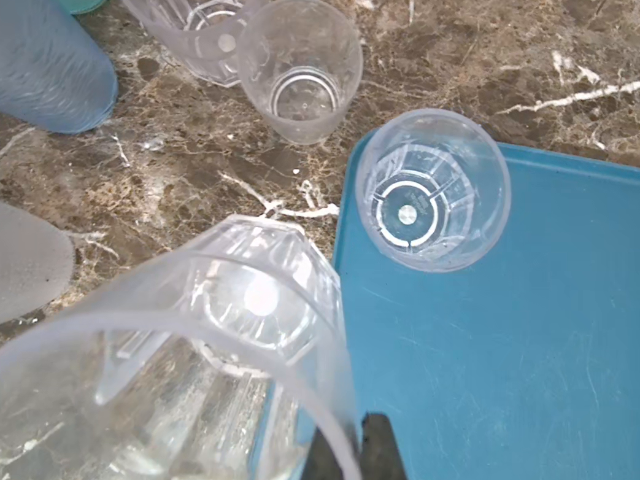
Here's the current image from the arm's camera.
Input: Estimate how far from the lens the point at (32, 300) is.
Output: about 267 millimeters
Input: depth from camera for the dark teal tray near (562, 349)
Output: about 298 millimeters
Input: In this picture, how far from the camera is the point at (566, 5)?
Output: about 318 millimeters
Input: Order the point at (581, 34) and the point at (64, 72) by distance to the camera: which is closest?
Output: the point at (64, 72)
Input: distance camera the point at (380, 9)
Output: about 318 millimeters
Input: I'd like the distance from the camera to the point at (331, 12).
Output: about 238 millimeters
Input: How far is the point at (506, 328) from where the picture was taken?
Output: about 299 millimeters
